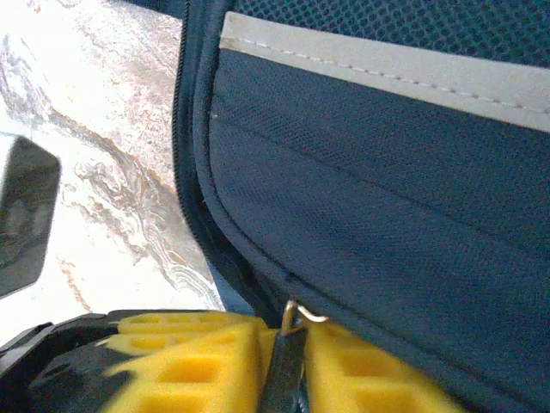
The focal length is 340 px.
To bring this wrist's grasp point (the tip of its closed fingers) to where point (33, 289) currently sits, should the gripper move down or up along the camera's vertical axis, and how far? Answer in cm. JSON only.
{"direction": "down", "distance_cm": 4.0}

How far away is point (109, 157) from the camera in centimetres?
23.5

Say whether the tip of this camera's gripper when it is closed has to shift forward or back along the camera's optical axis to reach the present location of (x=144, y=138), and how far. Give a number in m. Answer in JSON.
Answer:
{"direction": "forward", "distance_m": 0.123}

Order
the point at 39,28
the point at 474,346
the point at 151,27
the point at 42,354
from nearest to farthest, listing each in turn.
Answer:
the point at 474,346 < the point at 42,354 < the point at 151,27 < the point at 39,28

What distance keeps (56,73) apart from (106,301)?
17.9 centimetres

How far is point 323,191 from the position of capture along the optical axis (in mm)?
88

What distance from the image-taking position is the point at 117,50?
221 millimetres

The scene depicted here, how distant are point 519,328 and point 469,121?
43mm

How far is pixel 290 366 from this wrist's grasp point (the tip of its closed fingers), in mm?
21

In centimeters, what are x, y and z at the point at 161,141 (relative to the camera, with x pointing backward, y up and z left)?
(-21.0, 4.1, 7.3)

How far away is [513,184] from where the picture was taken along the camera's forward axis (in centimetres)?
6.7

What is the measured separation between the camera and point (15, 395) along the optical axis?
0.078 metres

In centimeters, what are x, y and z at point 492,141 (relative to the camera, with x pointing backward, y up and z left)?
(-6.9, 1.3, -4.5)

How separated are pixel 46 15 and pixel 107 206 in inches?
6.16

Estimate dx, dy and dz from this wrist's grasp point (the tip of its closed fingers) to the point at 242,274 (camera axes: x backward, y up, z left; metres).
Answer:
(-0.020, 0.012, 0.012)

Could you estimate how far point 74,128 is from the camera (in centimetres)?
25.1

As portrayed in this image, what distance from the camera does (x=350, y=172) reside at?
0.278 ft

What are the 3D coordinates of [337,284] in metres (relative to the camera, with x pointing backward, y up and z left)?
(-0.082, -0.019, -0.015)

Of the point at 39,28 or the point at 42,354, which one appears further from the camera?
the point at 39,28

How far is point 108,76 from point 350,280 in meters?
0.224

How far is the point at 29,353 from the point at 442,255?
103mm

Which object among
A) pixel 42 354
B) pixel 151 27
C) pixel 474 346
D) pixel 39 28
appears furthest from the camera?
pixel 39 28

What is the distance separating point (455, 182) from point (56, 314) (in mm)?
328

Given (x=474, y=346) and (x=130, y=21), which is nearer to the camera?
(x=474, y=346)

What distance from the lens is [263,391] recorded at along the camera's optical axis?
7.1 cm

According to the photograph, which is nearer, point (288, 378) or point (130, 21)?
point (288, 378)

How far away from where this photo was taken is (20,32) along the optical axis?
0.273m
